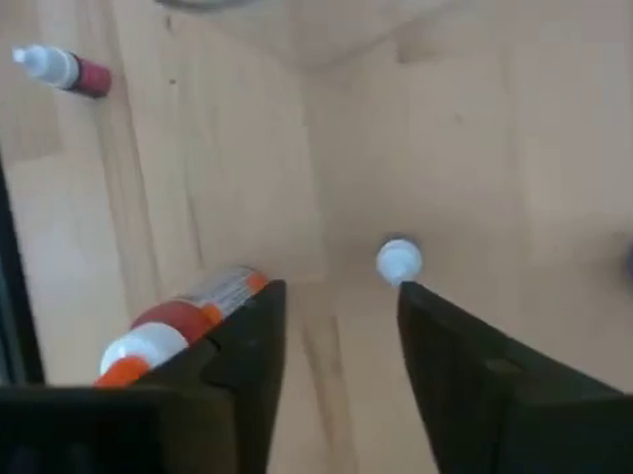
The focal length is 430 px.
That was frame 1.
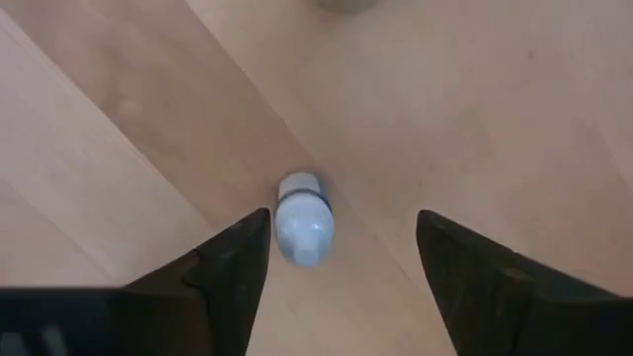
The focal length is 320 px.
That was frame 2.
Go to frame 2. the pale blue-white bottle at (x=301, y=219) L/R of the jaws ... left
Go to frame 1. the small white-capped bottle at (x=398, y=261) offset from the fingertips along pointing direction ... 3.0 inches
